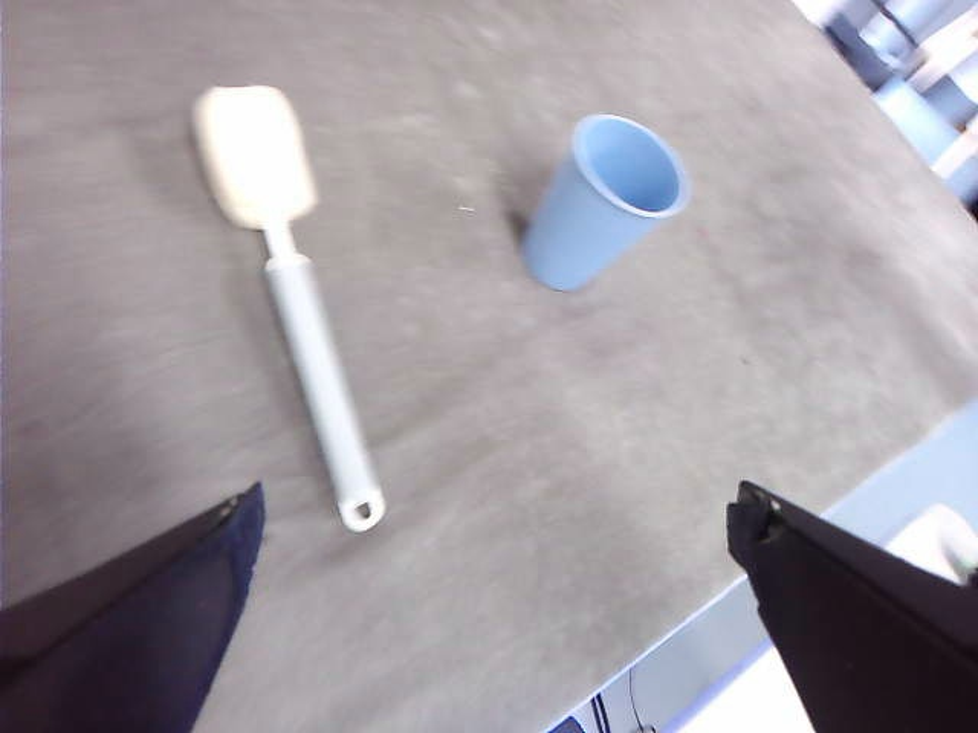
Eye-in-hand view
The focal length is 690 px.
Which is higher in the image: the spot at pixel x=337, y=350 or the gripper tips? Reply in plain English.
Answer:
The spot at pixel x=337, y=350 is higher in the image.
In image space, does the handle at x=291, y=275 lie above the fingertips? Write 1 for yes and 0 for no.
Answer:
1.
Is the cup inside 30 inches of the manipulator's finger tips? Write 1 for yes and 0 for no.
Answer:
1
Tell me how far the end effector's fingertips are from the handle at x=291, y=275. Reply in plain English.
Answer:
12.0 inches, roughly.
